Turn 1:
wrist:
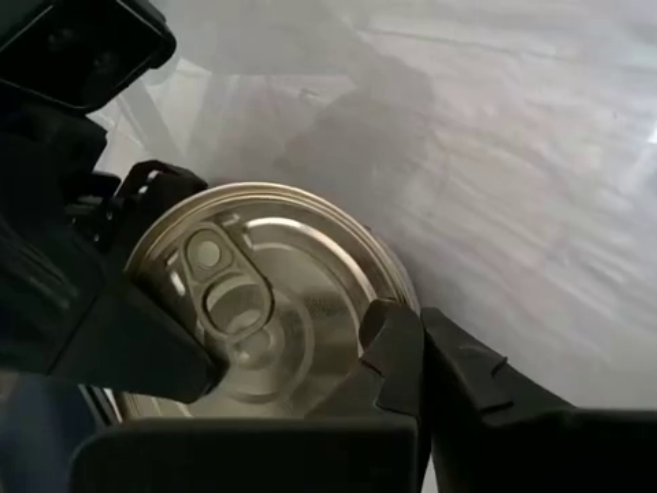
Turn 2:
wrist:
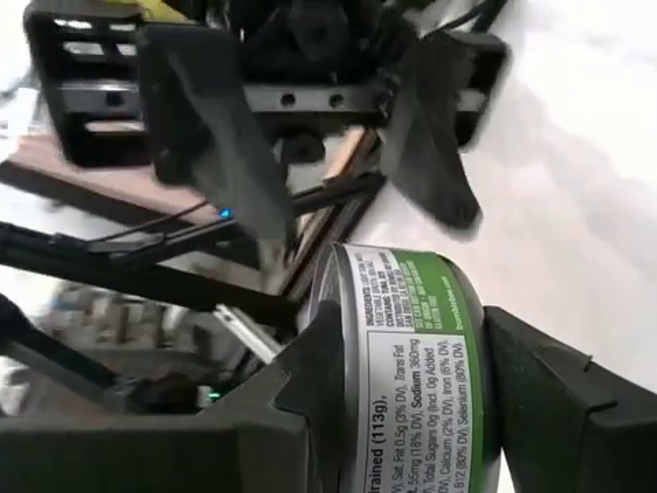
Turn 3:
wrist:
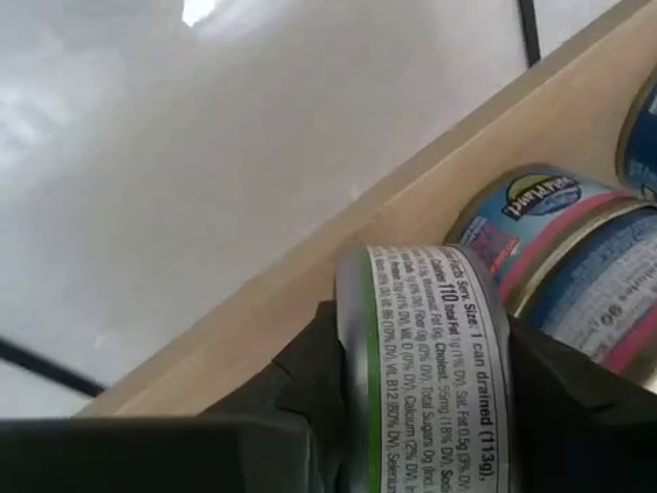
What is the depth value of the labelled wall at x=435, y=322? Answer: approximately 9 cm
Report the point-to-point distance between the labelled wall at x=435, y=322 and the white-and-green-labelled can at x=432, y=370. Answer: approximately 1 cm
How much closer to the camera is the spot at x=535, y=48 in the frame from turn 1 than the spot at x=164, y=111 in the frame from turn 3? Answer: 12 cm
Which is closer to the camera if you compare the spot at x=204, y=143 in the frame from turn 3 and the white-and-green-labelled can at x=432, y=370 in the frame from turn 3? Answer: the white-and-green-labelled can at x=432, y=370 in the frame from turn 3
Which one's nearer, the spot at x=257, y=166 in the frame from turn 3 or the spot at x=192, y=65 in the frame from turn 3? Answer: the spot at x=192, y=65 in the frame from turn 3
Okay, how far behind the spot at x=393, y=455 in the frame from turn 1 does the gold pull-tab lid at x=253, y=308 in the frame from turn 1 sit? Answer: approximately 9 cm
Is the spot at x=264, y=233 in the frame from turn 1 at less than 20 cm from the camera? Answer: yes
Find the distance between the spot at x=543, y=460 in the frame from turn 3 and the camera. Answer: approximately 7 cm
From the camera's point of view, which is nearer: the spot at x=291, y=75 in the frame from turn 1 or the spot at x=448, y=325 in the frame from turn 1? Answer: the spot at x=448, y=325 in the frame from turn 1
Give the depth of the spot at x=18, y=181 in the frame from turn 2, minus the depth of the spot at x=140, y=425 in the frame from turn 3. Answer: 260 cm
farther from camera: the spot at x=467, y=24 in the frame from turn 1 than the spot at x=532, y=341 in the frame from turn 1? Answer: yes
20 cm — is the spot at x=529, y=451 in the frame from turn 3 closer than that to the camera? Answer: yes
